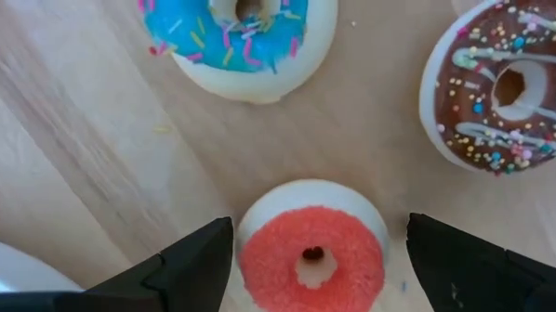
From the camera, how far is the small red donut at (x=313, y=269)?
approx. 93 millimetres

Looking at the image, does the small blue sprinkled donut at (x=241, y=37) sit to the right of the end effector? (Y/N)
N

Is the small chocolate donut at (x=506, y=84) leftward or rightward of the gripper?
right

